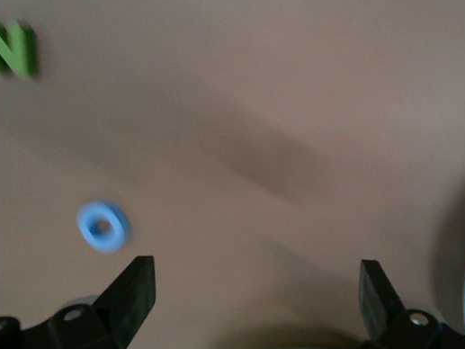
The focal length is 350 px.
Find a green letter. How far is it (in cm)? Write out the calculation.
Pixel: (12, 46)
Edges: (12, 22), (12, 71)
Span in pixels = 71 − 22 = 49 px
Physical span ≈ 3.1 cm
Distance from the camera = focal length × physical span / span in pixels = 350 × 3.1 / 49 = 22.1 cm
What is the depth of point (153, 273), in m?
0.150
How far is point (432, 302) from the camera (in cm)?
22.8
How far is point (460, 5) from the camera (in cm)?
18.6
